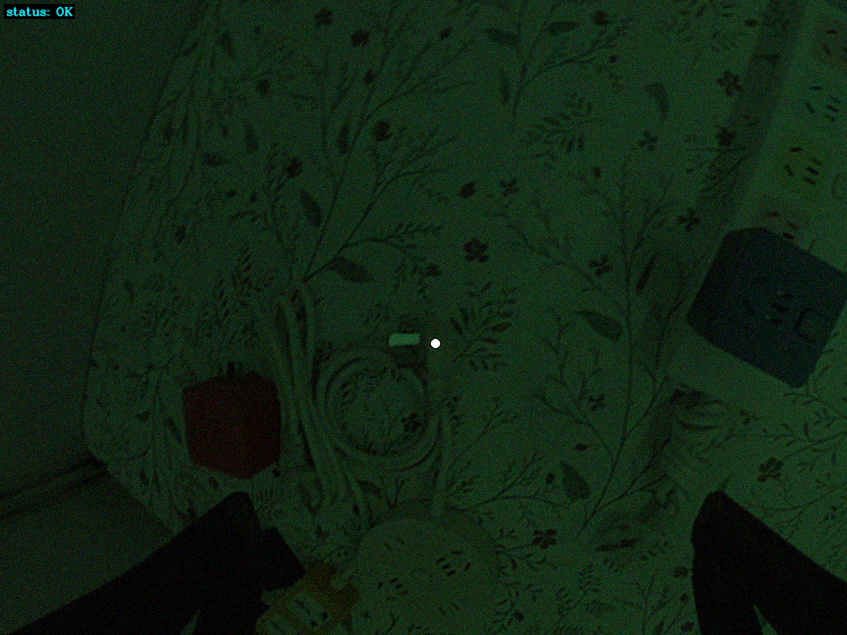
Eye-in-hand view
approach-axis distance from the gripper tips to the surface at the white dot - 196 mm.
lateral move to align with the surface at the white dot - Left 25 mm.
